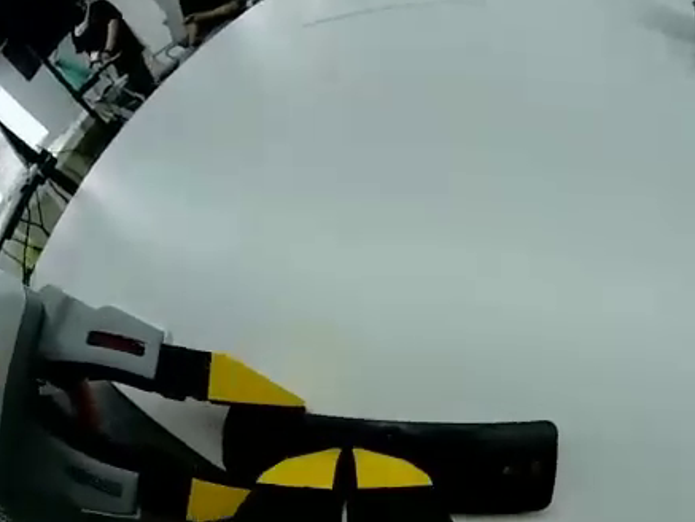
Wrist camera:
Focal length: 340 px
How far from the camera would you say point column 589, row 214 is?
The camera is 14.8 cm from point column 589, row 214.
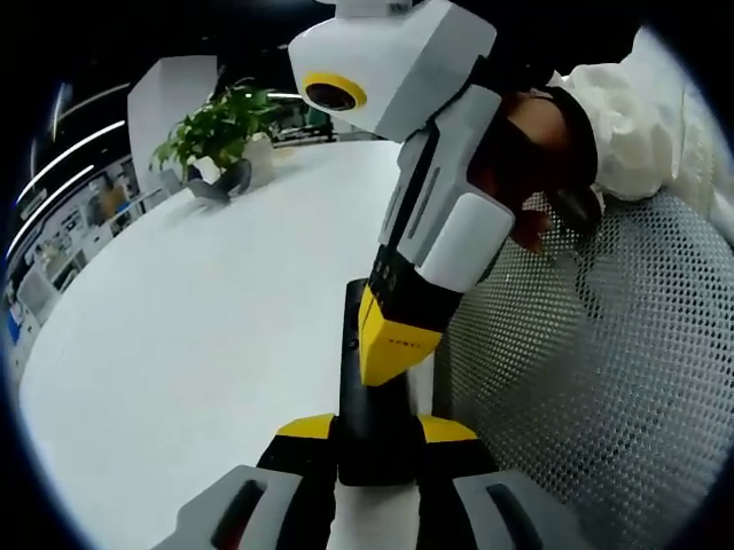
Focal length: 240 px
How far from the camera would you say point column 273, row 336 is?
The camera is 17.1 cm from point column 273, row 336.
